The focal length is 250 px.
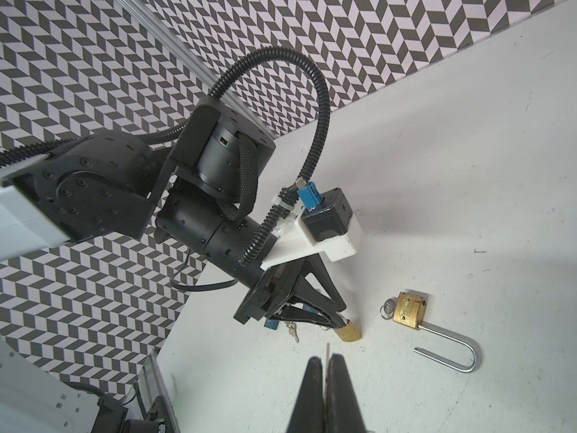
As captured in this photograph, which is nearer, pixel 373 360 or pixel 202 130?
pixel 202 130

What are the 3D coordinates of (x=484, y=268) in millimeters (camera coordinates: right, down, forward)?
(178, 44, 201)

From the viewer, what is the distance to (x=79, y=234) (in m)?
0.21

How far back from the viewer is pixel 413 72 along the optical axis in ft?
1.57

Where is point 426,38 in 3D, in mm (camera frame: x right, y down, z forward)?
(243, -292, 423)

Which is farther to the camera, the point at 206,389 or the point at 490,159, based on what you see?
the point at 206,389

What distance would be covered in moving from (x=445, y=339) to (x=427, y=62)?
0.46 meters

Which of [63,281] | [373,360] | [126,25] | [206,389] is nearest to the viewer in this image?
[373,360]

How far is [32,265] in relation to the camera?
0.64m

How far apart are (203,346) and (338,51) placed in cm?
65.0

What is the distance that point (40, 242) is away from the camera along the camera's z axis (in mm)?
212

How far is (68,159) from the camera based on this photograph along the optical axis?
7.29 inches

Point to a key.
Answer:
(328, 349)

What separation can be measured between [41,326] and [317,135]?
2.640ft

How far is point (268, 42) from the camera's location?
2.053 ft

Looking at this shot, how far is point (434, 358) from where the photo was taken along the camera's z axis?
0.20 m

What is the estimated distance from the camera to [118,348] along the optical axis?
71.5cm

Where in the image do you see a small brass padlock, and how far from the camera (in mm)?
(348, 330), 262 mm

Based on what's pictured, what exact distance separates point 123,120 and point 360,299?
2.514 feet
